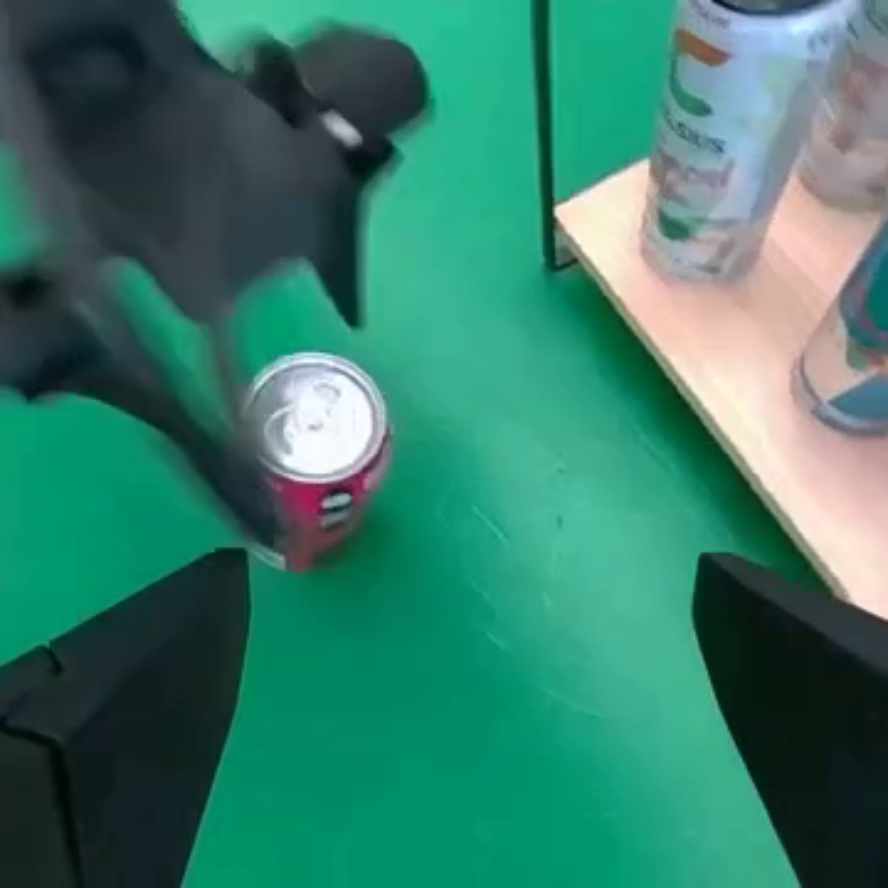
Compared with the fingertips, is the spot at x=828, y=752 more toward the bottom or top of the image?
bottom
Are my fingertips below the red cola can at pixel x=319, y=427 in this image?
yes
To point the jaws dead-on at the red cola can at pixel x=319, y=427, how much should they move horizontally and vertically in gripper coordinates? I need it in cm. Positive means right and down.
[-4.2, 4.7]
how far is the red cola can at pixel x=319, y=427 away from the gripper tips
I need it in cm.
21.1
